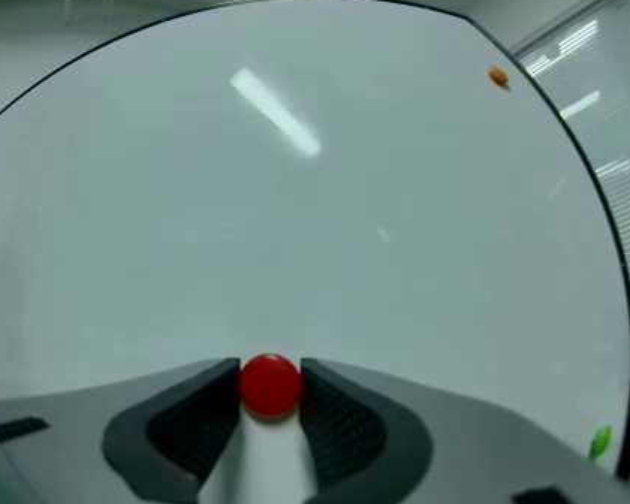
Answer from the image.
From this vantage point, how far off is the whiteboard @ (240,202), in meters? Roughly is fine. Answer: Depth: 0.13 meters.
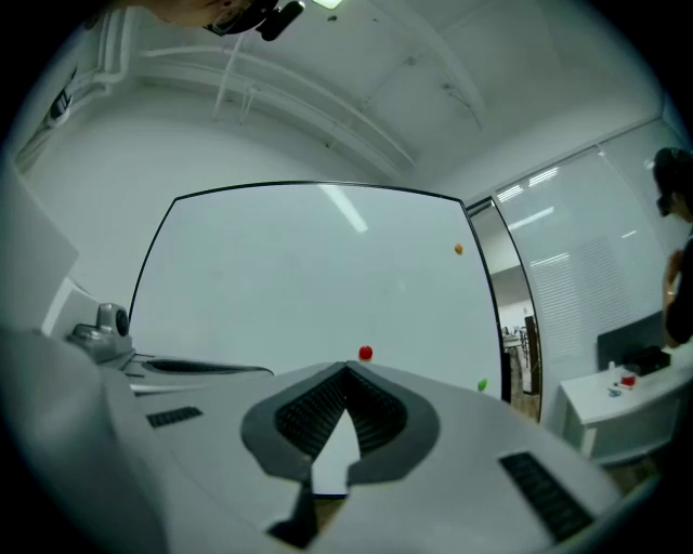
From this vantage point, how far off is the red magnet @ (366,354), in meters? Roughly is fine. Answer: Depth: 0.33 meters.
